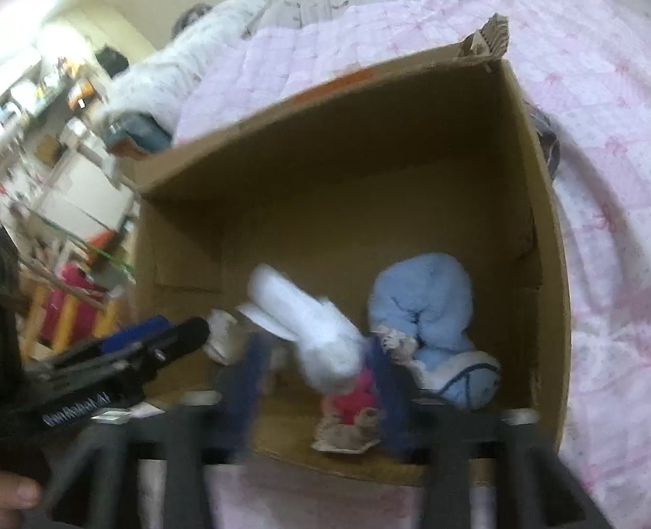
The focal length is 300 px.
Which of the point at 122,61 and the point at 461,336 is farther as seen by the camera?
the point at 122,61

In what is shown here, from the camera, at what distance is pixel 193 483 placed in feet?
0.15

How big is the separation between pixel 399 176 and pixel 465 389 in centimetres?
15.6

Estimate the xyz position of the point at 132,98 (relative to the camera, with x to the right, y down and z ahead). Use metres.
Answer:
(-0.390, -0.340, 0.450)

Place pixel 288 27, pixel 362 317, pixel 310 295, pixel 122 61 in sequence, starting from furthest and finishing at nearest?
pixel 122 61 → pixel 288 27 → pixel 310 295 → pixel 362 317

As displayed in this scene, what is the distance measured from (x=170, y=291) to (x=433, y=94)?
25.4cm

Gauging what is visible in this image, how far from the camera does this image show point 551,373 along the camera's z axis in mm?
94

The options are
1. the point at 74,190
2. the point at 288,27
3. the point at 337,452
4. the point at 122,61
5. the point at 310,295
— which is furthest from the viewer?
the point at 122,61

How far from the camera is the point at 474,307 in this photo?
18.2 cm

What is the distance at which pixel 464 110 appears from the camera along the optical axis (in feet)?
0.45

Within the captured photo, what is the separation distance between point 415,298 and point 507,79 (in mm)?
135

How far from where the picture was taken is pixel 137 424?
62 millimetres

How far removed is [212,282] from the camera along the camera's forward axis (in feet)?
0.96

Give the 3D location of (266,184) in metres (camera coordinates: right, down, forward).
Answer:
(-0.048, -0.065, 0.237)

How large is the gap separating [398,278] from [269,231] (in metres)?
0.14

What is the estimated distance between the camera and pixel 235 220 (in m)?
0.30

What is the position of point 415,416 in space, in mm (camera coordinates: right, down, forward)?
(26, 43, 75)

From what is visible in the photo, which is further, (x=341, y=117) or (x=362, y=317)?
(x=362, y=317)

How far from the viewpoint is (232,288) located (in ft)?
0.97

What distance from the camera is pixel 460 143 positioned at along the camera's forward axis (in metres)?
0.17

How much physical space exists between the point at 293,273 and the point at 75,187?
8.946 feet

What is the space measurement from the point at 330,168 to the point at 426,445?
0.19 meters

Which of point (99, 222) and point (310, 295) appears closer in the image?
point (310, 295)
